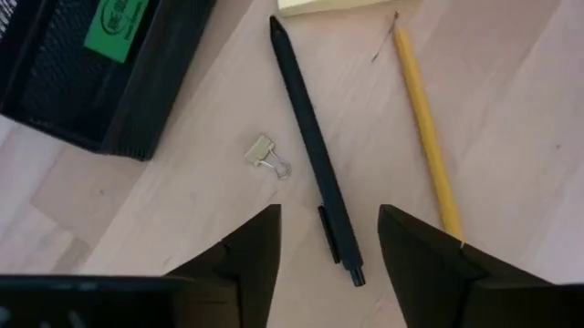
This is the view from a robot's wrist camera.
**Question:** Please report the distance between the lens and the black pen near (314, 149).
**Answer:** 0.150 m

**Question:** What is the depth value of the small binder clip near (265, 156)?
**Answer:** 0.156 m

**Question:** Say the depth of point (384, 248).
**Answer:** 0.083 m

